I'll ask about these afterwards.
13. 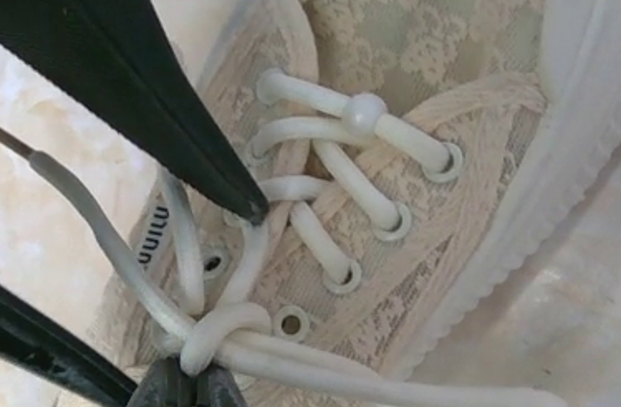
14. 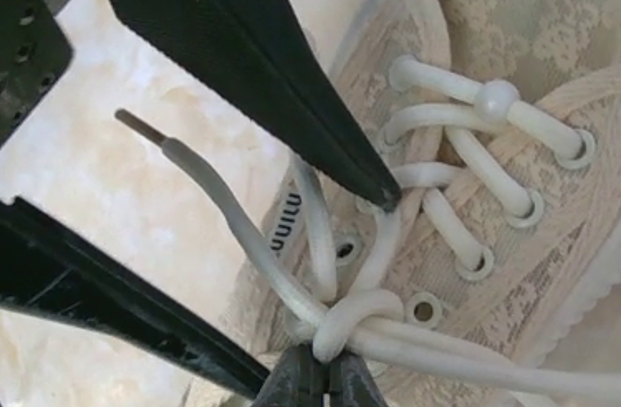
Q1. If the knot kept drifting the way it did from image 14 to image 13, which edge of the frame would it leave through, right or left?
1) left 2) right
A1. 1)

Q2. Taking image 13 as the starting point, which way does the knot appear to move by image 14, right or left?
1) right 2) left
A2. 1)

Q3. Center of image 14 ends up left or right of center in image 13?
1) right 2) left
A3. 2)

